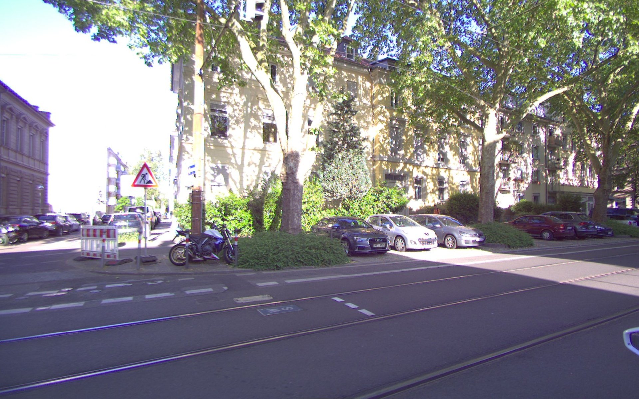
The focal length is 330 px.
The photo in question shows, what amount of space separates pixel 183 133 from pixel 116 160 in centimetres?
7104

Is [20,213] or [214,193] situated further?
[20,213]

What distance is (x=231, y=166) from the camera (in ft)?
69.0

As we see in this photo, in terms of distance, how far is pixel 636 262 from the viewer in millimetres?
9574

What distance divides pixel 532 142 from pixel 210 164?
3801cm

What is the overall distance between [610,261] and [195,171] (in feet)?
41.6

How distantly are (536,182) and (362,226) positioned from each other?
1457 inches

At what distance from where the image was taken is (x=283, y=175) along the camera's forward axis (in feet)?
36.3

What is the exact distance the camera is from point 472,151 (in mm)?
33743

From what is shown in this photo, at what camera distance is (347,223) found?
14182 millimetres

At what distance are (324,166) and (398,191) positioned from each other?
6.53 metres

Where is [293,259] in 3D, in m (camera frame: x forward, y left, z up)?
(9.70, 0.84, -1.63)

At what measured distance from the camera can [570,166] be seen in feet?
147

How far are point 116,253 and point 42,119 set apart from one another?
30417mm

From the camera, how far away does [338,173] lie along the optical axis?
2045cm

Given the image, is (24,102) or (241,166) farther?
(24,102)

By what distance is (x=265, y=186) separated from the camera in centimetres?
1883

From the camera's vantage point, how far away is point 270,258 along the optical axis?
368 inches

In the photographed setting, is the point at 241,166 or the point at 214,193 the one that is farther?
the point at 241,166

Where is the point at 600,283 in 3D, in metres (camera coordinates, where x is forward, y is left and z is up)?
(6.71, -5.71, -1.61)

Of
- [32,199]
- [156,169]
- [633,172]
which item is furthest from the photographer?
[156,169]

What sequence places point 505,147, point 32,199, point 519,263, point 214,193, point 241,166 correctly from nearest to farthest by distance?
1. point 519,263
2. point 214,193
3. point 241,166
4. point 32,199
5. point 505,147

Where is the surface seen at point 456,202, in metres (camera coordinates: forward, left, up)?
(27.45, -11.28, -0.09)
